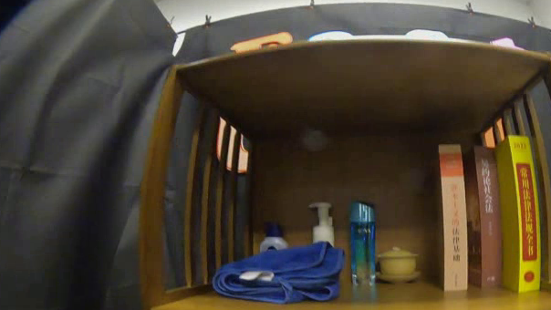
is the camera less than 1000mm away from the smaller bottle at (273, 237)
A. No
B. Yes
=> B. Yes
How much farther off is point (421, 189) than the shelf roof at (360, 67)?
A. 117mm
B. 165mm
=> B. 165mm
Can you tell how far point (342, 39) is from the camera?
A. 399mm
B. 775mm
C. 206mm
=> A. 399mm
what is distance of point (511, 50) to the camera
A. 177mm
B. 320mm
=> B. 320mm
